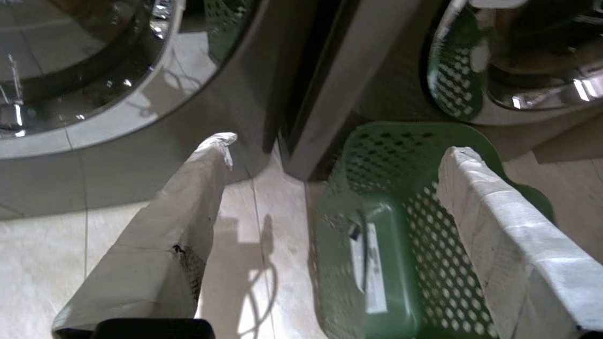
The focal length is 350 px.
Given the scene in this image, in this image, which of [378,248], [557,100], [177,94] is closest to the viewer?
[177,94]

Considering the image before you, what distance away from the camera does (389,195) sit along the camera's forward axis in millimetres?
794

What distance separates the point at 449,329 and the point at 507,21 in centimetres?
53.2

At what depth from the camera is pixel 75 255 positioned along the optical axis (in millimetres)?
648

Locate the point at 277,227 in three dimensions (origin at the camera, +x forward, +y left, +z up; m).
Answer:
(0.738, 0.054, -0.125)

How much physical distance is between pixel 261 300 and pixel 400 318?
297mm

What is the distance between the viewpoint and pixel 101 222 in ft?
2.21

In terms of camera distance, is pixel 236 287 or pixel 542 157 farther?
pixel 542 157

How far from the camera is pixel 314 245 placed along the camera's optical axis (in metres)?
0.74

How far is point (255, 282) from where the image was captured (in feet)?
2.27

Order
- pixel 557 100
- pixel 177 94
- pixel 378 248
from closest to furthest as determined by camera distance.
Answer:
pixel 177 94 → pixel 557 100 → pixel 378 248

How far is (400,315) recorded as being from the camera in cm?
72.5

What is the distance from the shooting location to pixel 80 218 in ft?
2.18

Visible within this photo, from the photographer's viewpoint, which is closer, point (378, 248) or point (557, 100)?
point (557, 100)

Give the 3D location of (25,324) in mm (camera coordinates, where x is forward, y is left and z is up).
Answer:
(595, 481, -271)

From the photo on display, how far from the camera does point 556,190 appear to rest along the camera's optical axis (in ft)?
3.00

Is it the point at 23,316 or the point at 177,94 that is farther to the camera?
the point at 23,316

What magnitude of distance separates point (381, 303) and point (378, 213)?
0.649 ft

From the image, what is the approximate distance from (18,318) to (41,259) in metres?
0.10

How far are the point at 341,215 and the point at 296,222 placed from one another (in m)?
0.28

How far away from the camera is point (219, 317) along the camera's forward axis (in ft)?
2.16

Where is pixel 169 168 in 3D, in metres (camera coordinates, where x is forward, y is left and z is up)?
(0.554, 0.213, 0.000)

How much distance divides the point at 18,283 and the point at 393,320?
719 mm
